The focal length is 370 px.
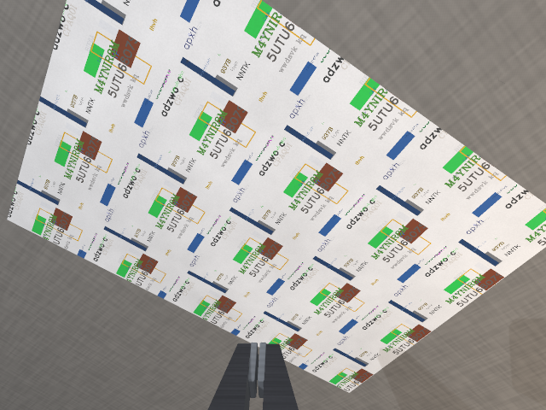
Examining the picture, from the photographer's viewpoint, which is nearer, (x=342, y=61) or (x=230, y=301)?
(x=342, y=61)

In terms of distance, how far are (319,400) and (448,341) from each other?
125mm

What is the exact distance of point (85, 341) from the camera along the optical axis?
31.8 centimetres

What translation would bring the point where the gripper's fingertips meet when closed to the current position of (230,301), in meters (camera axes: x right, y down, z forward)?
(-0.026, 0.018, 0.139)

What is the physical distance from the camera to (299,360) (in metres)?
0.301

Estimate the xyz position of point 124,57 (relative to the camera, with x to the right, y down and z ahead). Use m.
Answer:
(-0.078, -0.077, 0.194)

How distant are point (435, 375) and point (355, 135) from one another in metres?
0.212

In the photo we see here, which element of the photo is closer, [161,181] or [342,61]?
[342,61]

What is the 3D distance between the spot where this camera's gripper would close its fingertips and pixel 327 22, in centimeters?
14.9

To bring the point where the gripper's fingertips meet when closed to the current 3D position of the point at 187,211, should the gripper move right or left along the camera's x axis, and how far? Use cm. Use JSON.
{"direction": "left", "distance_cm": 5.0}

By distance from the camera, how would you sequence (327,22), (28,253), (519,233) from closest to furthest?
(327,22)
(519,233)
(28,253)

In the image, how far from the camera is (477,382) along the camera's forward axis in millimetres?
292

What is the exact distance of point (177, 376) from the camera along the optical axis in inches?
12.97

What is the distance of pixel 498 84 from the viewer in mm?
182

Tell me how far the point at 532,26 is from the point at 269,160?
140 millimetres

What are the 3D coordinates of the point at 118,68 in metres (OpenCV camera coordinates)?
(-0.083, -0.073, 0.198)

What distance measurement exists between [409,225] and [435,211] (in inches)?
0.67

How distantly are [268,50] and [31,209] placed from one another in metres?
0.192

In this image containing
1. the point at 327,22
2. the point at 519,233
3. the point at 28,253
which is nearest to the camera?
the point at 327,22

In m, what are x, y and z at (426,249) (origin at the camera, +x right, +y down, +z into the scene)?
(0.097, 0.028, 0.235)

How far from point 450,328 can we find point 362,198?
0.127 m

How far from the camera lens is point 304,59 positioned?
0.609 ft

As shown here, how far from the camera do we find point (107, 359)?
328 millimetres

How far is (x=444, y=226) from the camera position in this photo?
22.5cm

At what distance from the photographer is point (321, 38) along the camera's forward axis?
0.591 feet

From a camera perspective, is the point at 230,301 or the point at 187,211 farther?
the point at 230,301
